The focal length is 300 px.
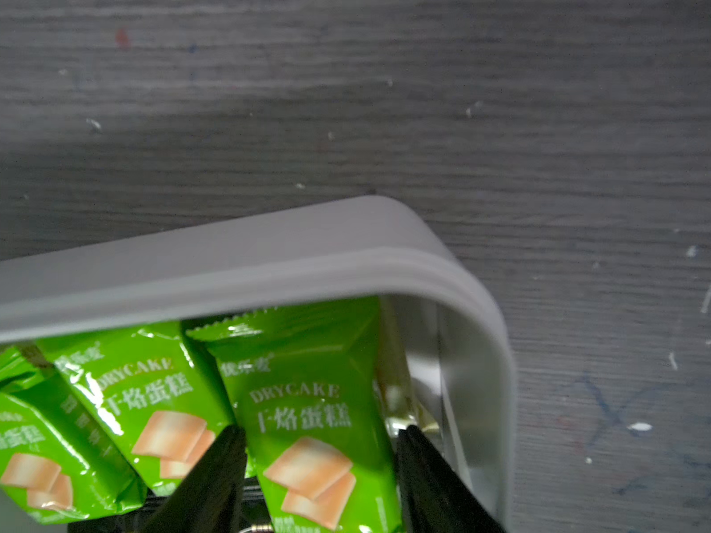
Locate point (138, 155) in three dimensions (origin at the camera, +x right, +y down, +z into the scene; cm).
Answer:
(-7.2, -3.4, 9.3)

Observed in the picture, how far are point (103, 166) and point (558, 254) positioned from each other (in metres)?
0.153

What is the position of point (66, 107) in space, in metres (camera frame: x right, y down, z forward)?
(-0.093, -0.048, 0.088)

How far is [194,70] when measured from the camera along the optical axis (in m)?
0.085

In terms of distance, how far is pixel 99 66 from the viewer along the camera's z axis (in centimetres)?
8.4

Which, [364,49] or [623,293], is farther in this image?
[623,293]

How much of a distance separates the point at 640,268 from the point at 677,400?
0.188ft

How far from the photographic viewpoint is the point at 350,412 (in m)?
0.077

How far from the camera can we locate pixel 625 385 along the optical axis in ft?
0.393

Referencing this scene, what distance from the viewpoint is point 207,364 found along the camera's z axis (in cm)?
8.0

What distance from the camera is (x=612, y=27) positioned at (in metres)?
0.081

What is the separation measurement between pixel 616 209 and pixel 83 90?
0.549 feet

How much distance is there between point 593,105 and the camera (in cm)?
8.7

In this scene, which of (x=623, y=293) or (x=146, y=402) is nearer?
(x=146, y=402)

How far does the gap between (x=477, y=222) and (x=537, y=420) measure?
84 millimetres

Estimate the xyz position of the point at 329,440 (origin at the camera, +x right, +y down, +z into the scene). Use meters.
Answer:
(-0.007, 0.043, 0.079)

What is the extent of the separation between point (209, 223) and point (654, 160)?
13.7cm

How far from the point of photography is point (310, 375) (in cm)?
7.5

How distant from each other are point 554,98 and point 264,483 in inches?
5.08

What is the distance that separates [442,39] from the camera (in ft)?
0.269
